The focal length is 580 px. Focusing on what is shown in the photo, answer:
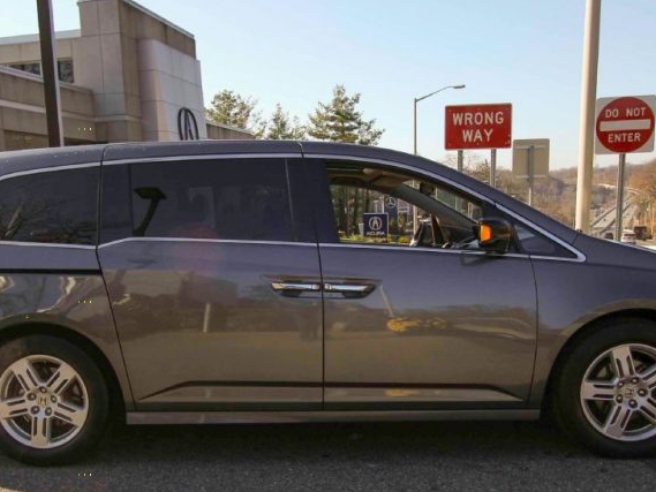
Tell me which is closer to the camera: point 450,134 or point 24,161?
point 24,161

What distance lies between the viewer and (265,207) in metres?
3.42

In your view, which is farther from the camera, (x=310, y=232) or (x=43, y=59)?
(x=43, y=59)

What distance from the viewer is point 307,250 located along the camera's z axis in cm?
333

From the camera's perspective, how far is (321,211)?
3435 millimetres

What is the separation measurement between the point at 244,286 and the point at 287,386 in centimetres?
63

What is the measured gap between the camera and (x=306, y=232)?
3.38m

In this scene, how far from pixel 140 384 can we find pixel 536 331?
2.29 meters

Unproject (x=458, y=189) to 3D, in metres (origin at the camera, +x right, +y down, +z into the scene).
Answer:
(0.79, -0.34, 3.56)

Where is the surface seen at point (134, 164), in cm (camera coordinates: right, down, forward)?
(-116, -49, 344)

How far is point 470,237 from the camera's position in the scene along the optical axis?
3.66 metres

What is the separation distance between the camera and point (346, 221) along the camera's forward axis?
363cm

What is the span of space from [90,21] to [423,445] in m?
15.5

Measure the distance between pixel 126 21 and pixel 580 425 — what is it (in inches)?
617

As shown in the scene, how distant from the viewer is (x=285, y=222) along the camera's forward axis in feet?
11.1

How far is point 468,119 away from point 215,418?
23.2 feet

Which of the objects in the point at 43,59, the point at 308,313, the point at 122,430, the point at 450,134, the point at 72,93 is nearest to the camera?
the point at 308,313

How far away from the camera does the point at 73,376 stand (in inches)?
131

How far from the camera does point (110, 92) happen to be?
15780 mm

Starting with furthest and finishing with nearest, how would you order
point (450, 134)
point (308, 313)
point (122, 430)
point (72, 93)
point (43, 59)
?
1. point (72, 93)
2. point (450, 134)
3. point (43, 59)
4. point (122, 430)
5. point (308, 313)

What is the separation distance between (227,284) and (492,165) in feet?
21.0

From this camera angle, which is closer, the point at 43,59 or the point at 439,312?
the point at 439,312

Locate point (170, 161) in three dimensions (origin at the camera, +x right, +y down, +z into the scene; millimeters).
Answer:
(-949, -505, 3448)
